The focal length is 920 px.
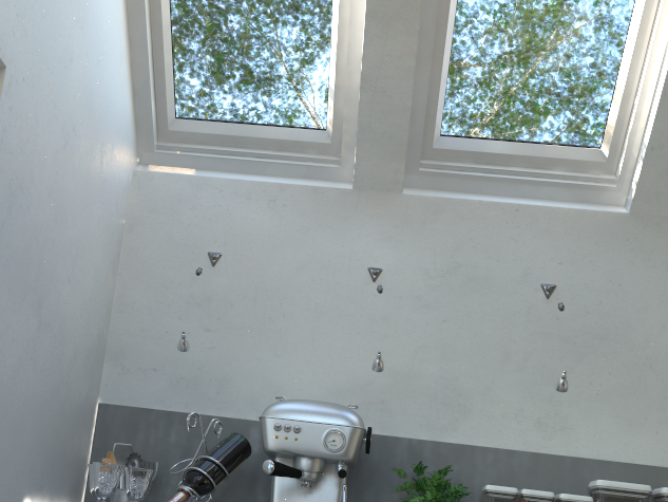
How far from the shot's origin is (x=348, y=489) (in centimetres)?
307

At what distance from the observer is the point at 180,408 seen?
10.4 ft

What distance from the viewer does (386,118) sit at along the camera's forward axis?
3.28 metres

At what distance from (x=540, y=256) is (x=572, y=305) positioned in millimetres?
206

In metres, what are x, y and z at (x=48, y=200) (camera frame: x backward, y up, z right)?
(-2.60, 0.14, -0.81)

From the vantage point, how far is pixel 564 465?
10.1 ft

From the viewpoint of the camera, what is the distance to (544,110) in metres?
3.40

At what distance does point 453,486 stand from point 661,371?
867mm

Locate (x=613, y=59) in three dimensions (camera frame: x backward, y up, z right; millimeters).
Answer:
(-3291, 635, 951)

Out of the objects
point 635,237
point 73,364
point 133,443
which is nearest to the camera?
point 73,364

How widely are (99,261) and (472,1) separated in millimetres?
1531

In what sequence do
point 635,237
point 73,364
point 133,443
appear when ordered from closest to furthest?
point 73,364
point 133,443
point 635,237

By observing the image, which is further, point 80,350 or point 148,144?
point 148,144

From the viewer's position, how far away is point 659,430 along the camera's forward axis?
10.2 feet

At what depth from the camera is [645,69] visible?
322 cm

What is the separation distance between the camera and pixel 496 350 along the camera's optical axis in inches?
127

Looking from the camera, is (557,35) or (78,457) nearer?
(78,457)

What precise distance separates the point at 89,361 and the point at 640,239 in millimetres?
1963

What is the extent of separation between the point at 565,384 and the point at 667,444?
53cm

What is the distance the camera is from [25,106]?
2412 mm

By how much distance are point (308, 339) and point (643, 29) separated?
151cm

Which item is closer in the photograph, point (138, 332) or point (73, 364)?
point (73, 364)

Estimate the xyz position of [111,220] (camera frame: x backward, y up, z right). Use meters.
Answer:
(-3.22, 0.11, -0.77)
